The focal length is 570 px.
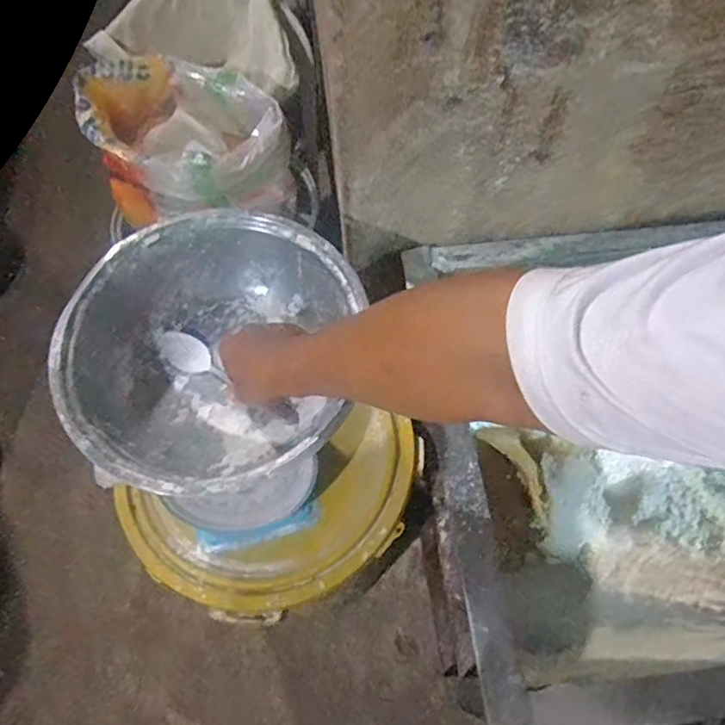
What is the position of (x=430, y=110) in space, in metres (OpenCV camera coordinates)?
(0.068, -0.251, 0.566)

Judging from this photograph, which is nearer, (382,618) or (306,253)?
(306,253)

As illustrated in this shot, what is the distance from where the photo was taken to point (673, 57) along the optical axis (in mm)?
558

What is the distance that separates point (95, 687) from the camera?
3.900 ft

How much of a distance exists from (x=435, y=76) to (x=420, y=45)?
34 millimetres

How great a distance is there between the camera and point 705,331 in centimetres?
23.5

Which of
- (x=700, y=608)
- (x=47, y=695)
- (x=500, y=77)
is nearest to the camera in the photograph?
(x=500, y=77)

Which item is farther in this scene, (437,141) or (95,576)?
(95,576)

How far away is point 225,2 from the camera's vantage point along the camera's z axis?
3.205 ft

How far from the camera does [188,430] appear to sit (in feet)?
1.970

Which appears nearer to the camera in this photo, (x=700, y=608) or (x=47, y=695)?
(x=700, y=608)

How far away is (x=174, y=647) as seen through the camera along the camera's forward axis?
49.88 inches

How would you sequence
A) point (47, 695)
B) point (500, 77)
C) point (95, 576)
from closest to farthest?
point (500, 77) < point (47, 695) < point (95, 576)

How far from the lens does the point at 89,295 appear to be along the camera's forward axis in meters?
0.574

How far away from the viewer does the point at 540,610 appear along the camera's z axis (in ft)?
2.346

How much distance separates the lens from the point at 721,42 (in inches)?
21.62

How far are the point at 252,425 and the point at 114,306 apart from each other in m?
0.195

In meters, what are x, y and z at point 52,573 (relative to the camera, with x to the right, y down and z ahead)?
(-0.687, 0.466, 1.258)

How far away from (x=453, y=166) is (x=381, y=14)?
18.2cm

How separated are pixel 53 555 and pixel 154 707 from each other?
1.295 ft

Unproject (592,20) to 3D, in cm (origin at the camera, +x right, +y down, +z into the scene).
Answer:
(21.0, -31.2, 51.7)

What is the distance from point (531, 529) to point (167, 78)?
0.902 meters

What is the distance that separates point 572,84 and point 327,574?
0.640 m
